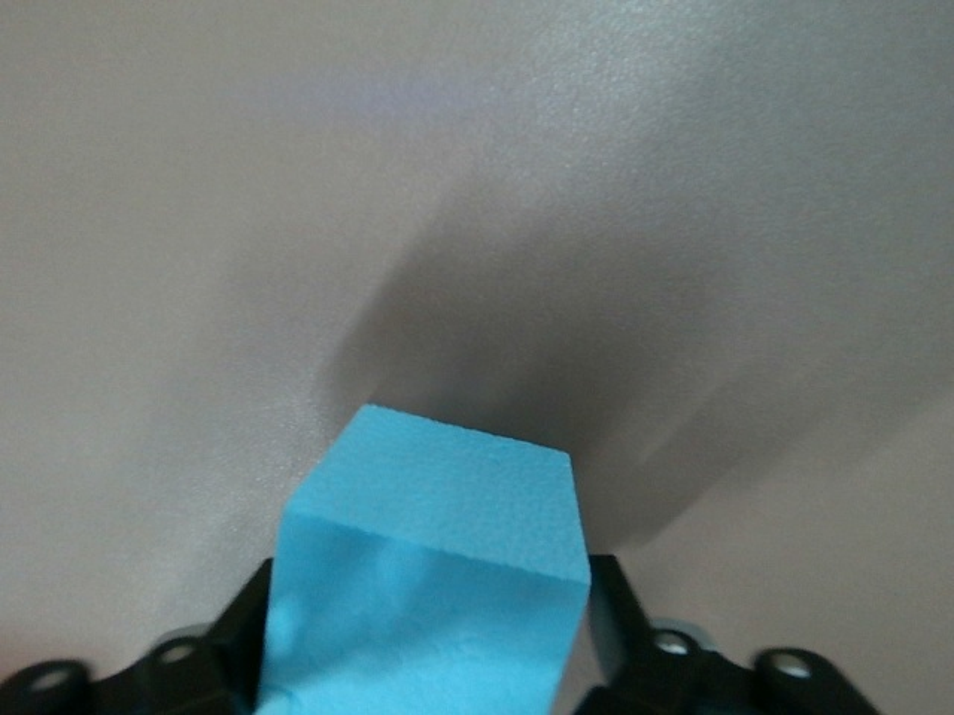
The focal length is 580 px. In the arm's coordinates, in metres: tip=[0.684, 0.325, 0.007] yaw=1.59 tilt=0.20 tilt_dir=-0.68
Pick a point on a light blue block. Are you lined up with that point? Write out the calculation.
Light blue block: pixel (433, 569)
Going straight down, the gripper lands at: (447, 551)
Offset right in the picture ≈ 0.009 m (as if seen from straight overhead; perspective puts the point's pixel left of the landing spot)
Offset up in the picture ≈ 0.037 m (as if seen from straight overhead; perspective puts the point's pixel below the landing spot)
Picture right, in the arm's axes = (cos(yaw), sin(yaw)) = (cos(1.59), sin(1.59)) = (-0.019, 1.000)
Picture up, in the arm's axes = (-sin(yaw), cos(yaw)) = (-1.000, -0.019)
Move = offset right * picture right + offset up * picture up = 0.009 * (-0.019, 1.000) + 0.037 * (-1.000, -0.019) = (-0.037, 0.008) m
Target = tip + move = (0.684, 0.325) + (-0.037, 0.008) = (0.647, 0.333) m
Length of the move = sqrt((-0.037)^2 + 0.008^2) = 0.038 m
Lined up (within 0.02 m)? 0.038 >= 0.02, so no
